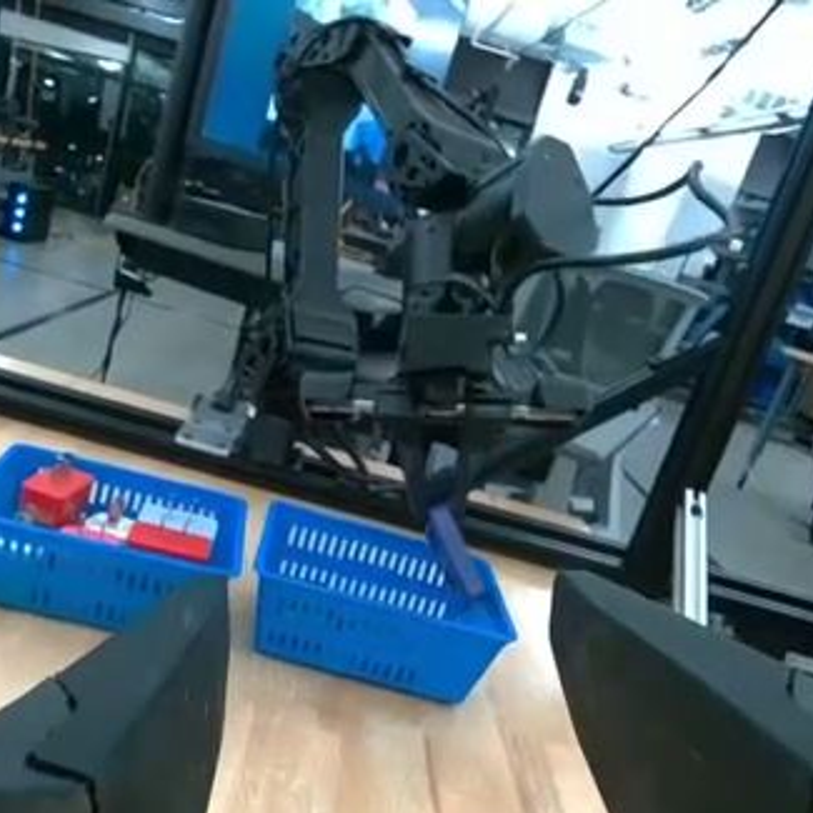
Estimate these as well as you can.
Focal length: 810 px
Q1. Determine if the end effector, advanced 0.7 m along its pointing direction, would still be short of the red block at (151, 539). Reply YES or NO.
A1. NO

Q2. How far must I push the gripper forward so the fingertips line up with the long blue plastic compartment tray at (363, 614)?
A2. 0.280 m

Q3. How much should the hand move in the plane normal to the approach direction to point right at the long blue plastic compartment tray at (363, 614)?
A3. right: 0.016 m and down: 0.169 m

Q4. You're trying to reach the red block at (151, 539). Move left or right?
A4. left

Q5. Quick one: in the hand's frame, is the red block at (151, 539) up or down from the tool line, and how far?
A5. down: 0.135 m

